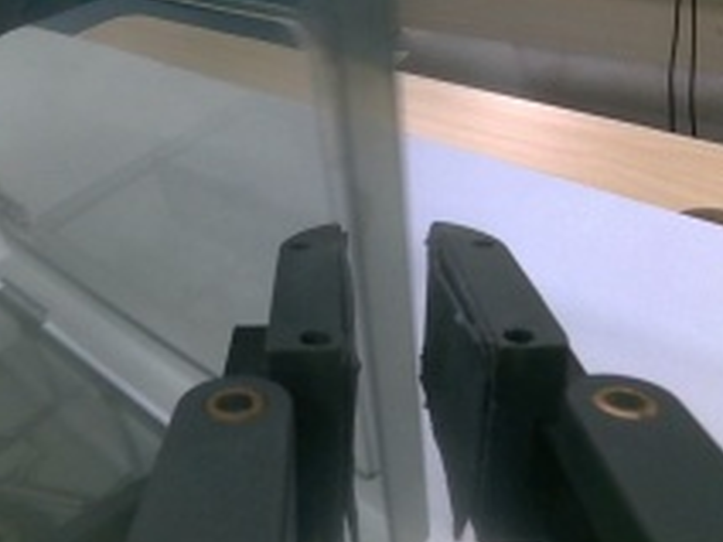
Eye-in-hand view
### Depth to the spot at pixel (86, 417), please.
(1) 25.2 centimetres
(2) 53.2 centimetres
(1)

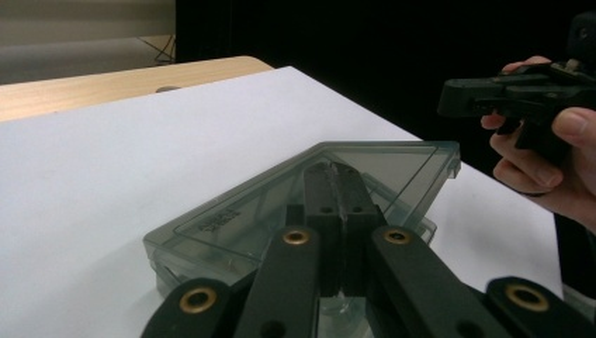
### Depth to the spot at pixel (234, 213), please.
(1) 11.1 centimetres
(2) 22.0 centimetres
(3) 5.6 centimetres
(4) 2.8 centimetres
(2)

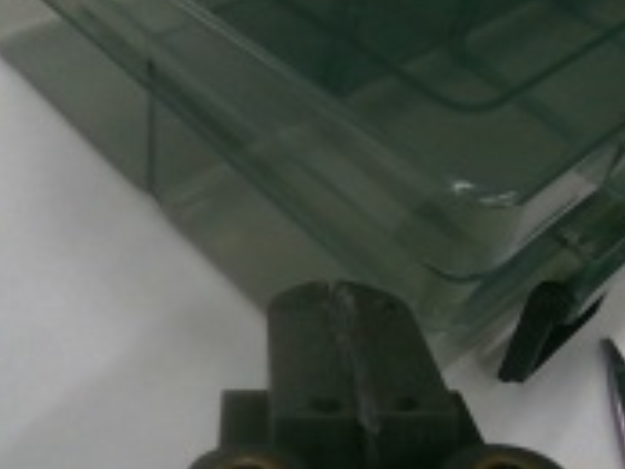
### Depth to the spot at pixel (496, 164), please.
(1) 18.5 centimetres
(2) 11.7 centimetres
(1)

